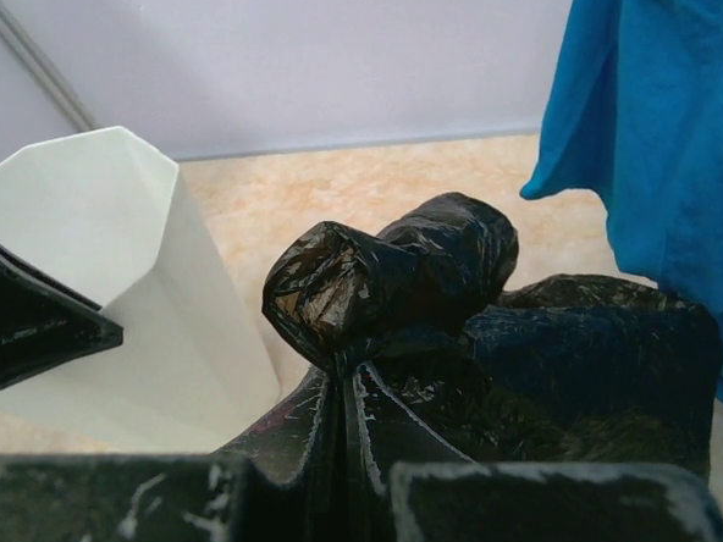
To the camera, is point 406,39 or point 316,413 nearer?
point 316,413

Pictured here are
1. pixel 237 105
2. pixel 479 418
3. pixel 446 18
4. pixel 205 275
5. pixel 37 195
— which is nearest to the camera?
pixel 479 418

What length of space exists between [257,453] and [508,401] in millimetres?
93

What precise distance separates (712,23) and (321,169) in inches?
25.45

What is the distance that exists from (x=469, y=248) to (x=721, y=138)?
144 millimetres

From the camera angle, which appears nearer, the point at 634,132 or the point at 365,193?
the point at 634,132

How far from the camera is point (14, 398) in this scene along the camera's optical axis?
31.6cm

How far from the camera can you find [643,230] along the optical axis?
0.280 meters

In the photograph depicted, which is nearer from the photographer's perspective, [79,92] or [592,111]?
[592,111]

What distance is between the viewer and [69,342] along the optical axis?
0.277 metres

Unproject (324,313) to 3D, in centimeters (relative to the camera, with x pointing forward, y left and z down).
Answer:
(11.4, 0.8, 0.9)

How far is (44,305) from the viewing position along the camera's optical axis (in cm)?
26.3

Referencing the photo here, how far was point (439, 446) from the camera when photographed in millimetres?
79

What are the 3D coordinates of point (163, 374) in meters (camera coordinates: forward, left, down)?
(0.345, 0.131, 0.068)

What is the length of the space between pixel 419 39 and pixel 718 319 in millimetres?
543

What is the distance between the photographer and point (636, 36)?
23.6 centimetres

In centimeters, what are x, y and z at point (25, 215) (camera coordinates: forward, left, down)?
(44.0, 28.4, -4.7)

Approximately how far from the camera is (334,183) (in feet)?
2.566

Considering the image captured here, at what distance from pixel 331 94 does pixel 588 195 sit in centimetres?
40.6

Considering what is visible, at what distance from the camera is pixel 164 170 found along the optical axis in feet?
1.280

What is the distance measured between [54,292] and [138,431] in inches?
6.24

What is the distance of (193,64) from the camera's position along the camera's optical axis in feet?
2.723

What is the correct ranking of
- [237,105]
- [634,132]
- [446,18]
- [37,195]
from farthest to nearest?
1. [237,105]
2. [446,18]
3. [37,195]
4. [634,132]
